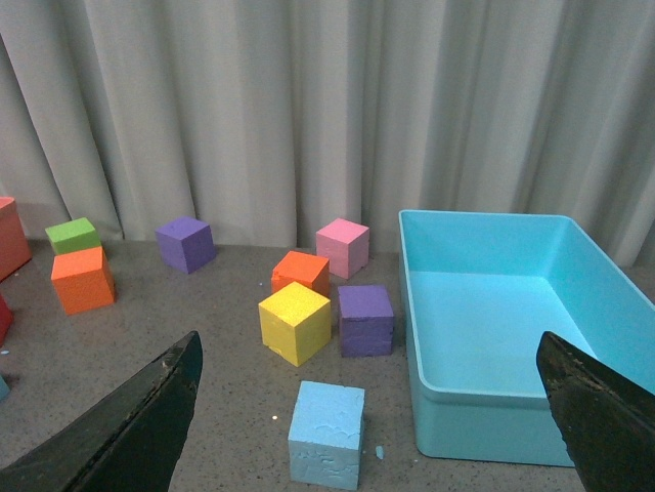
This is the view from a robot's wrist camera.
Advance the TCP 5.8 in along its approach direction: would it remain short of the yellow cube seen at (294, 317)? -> yes
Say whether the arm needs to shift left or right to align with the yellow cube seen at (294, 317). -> left
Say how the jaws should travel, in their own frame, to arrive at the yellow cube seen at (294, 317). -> left: 1.8 in, down: 8.6 in and forward: 10.8 in
